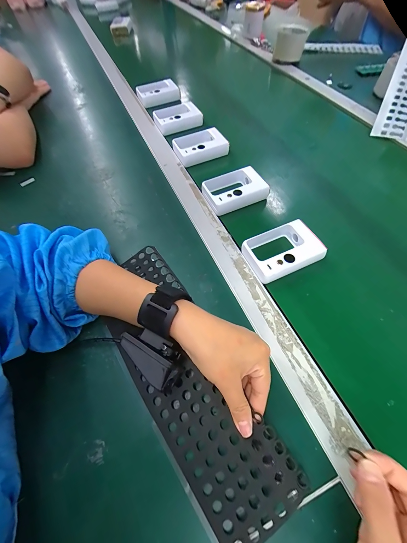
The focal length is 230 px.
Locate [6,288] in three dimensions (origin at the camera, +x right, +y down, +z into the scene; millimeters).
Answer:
(-164, 14, 188)

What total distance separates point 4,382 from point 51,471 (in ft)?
0.307

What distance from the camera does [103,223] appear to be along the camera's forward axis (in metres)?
0.358

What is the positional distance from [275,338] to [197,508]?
0.171m

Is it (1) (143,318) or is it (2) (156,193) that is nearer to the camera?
(1) (143,318)

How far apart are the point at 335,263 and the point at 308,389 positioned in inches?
23.84

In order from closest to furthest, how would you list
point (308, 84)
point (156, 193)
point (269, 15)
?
1. point (156, 193)
2. point (308, 84)
3. point (269, 15)

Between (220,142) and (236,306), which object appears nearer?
(236,306)

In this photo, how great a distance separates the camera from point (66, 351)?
261 millimetres

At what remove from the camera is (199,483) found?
201mm

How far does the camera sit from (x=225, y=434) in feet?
0.698

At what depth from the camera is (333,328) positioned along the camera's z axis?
0.731m

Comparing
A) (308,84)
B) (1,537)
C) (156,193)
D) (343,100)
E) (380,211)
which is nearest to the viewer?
(1,537)

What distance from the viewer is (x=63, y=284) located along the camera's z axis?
229 mm

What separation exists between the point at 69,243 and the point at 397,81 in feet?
2.144

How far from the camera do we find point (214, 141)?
1.411 feet

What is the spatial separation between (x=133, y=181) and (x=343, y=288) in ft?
2.278

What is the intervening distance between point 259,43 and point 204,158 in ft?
1.807

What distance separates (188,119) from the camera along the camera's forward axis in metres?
0.474

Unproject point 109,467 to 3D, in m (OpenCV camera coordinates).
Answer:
(-0.088, 0.183, 0.211)

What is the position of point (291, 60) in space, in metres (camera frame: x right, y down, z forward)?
(0.233, -0.557, 0.598)

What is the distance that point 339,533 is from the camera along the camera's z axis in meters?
0.184

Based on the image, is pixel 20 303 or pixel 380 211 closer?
pixel 20 303
